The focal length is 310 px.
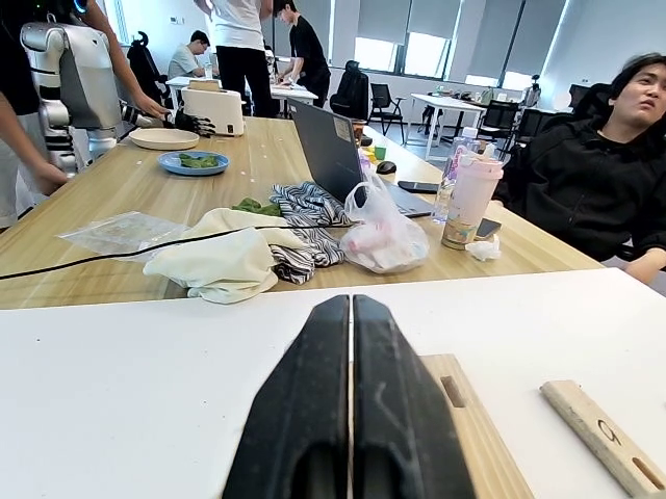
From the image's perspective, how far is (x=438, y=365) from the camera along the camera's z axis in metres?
0.38

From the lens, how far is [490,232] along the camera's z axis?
0.71 meters

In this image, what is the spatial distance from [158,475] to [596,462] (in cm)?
39.6

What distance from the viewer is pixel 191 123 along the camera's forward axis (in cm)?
113.7

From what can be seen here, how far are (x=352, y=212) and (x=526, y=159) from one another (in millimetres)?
778

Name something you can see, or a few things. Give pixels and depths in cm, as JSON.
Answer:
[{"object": "marked strip", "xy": [609, 438], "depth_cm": 29.9}]

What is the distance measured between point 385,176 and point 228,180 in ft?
1.52

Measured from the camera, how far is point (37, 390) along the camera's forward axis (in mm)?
300

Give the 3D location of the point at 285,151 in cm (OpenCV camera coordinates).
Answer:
(-19.4, -41.8, 107.3)

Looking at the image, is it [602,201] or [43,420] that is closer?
[43,420]

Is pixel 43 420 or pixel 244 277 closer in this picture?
pixel 43 420

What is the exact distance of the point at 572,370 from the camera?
1.307 ft

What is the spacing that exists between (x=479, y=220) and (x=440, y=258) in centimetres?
11.1

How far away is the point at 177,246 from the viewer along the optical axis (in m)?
0.44

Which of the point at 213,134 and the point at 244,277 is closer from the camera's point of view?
the point at 244,277

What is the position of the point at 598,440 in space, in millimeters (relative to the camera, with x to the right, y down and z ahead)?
(243, 158, 296)

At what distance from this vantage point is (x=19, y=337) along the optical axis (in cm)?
34.6

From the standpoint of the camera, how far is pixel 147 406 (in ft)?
0.99
